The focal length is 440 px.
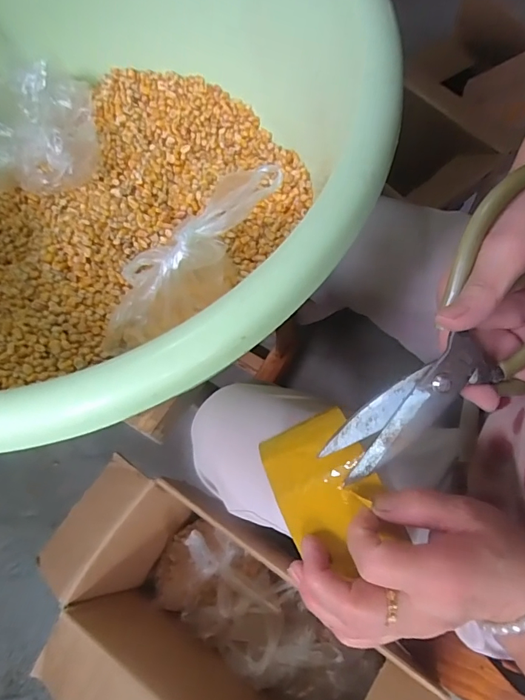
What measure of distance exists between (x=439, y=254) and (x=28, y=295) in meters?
0.43

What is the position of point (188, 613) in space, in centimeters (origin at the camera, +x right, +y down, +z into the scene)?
(-10.8, 38.5, 61.3)

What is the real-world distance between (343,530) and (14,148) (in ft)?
1.86

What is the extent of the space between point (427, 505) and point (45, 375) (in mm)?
363

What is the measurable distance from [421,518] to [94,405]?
192mm

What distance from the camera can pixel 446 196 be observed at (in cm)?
67.5

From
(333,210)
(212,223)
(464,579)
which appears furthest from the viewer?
(212,223)

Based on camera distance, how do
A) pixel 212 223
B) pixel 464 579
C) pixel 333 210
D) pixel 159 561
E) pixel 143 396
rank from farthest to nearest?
1. pixel 159 561
2. pixel 212 223
3. pixel 333 210
4. pixel 143 396
5. pixel 464 579

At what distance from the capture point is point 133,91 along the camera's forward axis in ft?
2.03

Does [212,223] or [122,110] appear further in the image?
[122,110]

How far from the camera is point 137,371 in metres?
0.26

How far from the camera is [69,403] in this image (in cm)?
25.5

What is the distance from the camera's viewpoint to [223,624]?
60.5cm

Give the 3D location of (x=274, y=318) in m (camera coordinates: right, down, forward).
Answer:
(0.008, -0.018, 0.273)

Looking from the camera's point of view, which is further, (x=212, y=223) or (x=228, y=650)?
(x=228, y=650)

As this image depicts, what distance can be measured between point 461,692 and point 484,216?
42.4 cm

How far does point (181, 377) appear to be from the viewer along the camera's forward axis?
0.26 metres

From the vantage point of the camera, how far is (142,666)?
1.447 feet

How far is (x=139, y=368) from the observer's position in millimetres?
260

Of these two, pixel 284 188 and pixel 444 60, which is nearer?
pixel 284 188

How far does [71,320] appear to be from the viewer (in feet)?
1.50

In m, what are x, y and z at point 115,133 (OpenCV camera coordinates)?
(-0.185, -0.271, 0.599)

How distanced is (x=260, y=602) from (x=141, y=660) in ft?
0.63
